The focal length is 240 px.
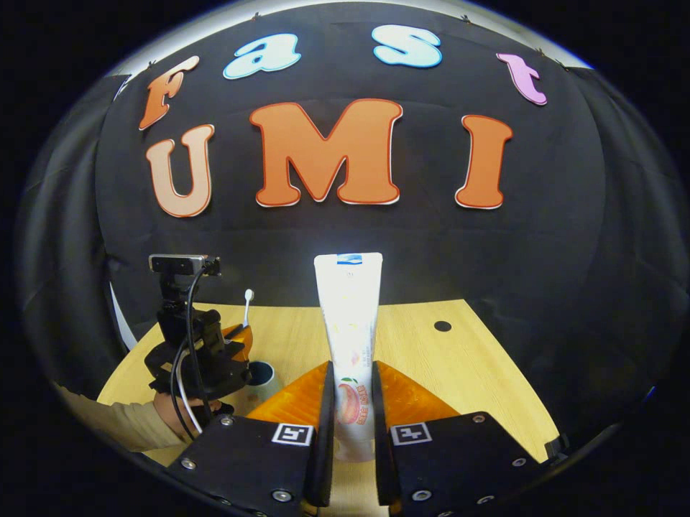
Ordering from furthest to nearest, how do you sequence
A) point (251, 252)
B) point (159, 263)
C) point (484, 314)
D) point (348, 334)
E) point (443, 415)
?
1. point (484, 314)
2. point (251, 252)
3. point (159, 263)
4. point (348, 334)
5. point (443, 415)

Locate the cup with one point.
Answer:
[259,377]

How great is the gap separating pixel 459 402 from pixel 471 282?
1.504 feet

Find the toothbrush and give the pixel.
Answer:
(248,299)

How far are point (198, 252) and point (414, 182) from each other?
0.697 m

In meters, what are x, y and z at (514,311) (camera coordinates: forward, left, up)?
(0.673, -0.638, -0.225)

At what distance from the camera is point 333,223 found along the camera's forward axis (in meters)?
0.597

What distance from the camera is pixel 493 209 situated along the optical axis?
1.815 feet

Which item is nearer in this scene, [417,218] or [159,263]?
[159,263]

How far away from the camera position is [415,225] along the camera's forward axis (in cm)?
59.2

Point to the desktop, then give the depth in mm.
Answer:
(449, 373), 424 mm

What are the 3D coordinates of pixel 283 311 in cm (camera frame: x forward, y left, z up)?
(71.5, 20.2, -19.8)

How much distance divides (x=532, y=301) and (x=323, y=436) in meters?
0.905

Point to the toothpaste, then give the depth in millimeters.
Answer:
[348, 315], 112 millimeters

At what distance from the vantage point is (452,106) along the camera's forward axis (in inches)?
16.61

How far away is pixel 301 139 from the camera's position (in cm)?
48.8

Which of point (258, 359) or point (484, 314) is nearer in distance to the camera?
point (258, 359)

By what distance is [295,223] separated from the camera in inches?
23.61

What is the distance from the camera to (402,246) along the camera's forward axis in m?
0.625

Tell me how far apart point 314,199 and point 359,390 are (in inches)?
20.79

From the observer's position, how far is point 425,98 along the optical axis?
0.419 metres

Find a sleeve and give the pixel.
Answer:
(118,424)
